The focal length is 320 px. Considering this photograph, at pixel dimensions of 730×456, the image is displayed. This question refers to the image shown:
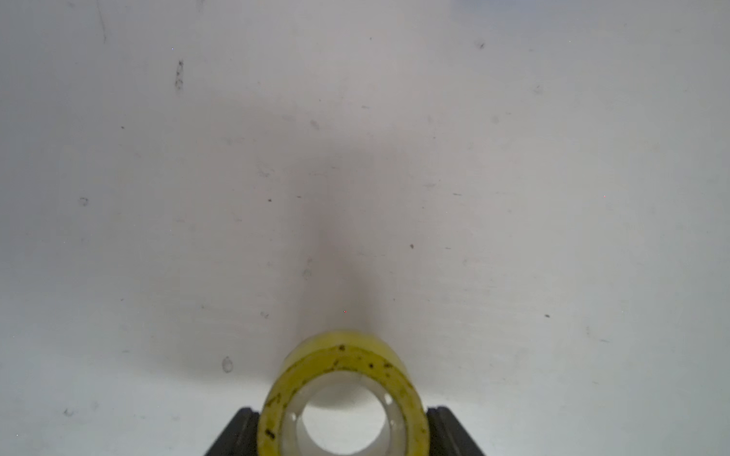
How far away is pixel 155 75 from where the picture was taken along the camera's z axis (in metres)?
0.129

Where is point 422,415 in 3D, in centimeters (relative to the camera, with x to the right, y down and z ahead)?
(1.5, 4.6, 8.6)

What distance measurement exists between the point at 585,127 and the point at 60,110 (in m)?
0.212

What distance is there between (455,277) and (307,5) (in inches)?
4.70

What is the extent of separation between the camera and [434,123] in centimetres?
13.3

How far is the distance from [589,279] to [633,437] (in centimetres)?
5.8

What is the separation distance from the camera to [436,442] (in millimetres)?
86

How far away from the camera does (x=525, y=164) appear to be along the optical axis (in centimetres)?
13.4

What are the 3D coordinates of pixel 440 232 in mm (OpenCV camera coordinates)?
(29, 2, 130)

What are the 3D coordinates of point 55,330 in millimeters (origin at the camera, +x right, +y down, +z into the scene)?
(-122, 38, 120)

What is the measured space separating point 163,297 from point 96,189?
0.162ft

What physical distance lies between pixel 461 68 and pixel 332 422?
14.1 cm

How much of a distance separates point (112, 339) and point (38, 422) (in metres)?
0.041

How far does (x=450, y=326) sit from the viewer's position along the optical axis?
0.128 m

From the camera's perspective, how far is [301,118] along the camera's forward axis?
0.429 ft

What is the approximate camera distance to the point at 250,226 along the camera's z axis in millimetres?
127

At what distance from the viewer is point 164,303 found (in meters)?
0.123

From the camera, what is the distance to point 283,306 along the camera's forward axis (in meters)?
0.126
